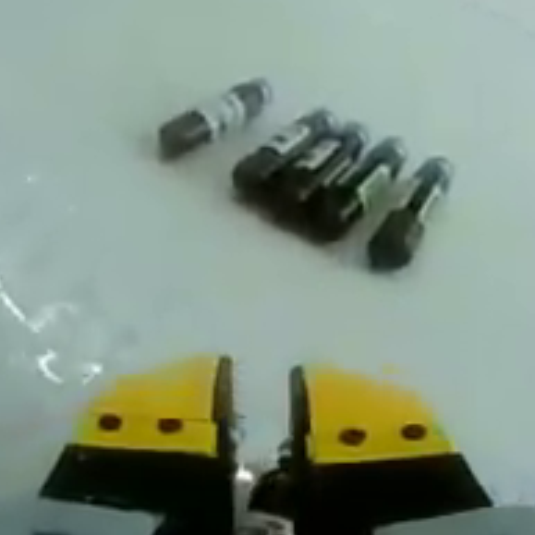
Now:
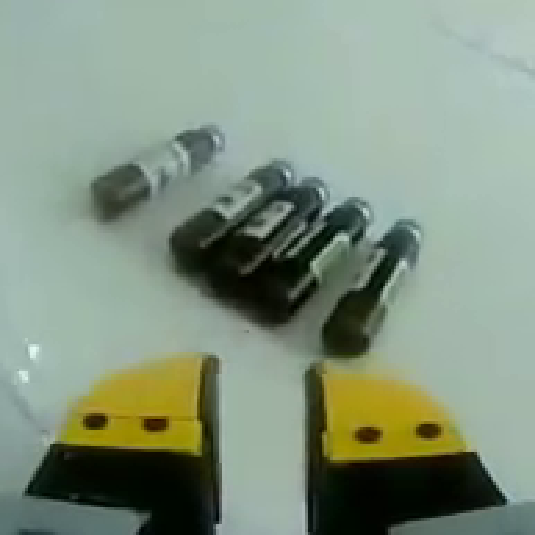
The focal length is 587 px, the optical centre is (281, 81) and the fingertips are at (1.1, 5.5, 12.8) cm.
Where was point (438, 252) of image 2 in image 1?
[467, 186]
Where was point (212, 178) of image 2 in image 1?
[264, 124]
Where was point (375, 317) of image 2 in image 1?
[415, 232]
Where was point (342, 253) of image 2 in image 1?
[383, 183]
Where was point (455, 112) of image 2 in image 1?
[479, 74]
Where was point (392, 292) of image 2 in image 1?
[428, 212]
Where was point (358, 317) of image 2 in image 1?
[402, 230]
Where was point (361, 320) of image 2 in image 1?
[404, 232]
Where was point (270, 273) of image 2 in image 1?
[322, 198]
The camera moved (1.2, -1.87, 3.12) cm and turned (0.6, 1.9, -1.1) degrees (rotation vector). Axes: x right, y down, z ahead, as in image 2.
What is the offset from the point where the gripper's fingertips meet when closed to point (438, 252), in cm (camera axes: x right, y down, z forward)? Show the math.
Same point in image 1: (467, 186)
Lens distortion: large, but it mostly cancels out here
Without the rotation = (467, 186) rotated by (-0.6, -1.9, 1.1) degrees = (444, 195)
Shift in y = 195 − 252 = -57 px
Pixels from centre = 195 − 81 = 114 px
Depth = (focal length × move down − pixels from centre × move ahead) ÷ shift = (587 × (-1.87) − 114 × 3.12) ÷ (-57) = (-1097.69 − 355.68) ÷ (-57) = -1453.37 ÷ (-57) = 25.5 cm
Right of the camera ≈ 7.2 cm
Down from the camera ≈ 7.9 cm
Offset = (right, down, depth) − fingertips = (7.2, 7.9, 25.5) − (1.1, 5.5, 12.8) = (6.1, 2.4, 12.7) cm
Between the fingers? no
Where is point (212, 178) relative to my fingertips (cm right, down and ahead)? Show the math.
Same point in image 1: (264, 124)
Lens distortion: small
Without the rotation = (264, 124) rotated by (-0.6, -1.9, 1.1) degrees = (244, 130)
Shift in y = 130 − 178 = -48 px
Pixels from centre = 130 − 81 = 49 px
Depth = (focal length × move down − pixels from centre × move ahead) ÷ shift = (587 × (-1.87) − 49 × 3.12) ÷ (-48) = (-1097.69 − 152.88) ÷ (-48) = -1250.57 ÷ (-48) = 26.1 cm
Right of the camera = (x − centre x) × depth ÷ focal length = (212 − 281) × 26.1 ÷ 587 = -3.1 cm
Down from the camera = (y − centre y) × depth ÷ focal length = (178 − 81) × 26.1 ÷ 587 = 4.3 cm
Offset = (right, down, depth) − fingertips = (-3.1, 4.3, 26.1) − (1.1, 5.5, 12.8) = (-4.2, -1.2, 13.3) cm
Between the fingers? no
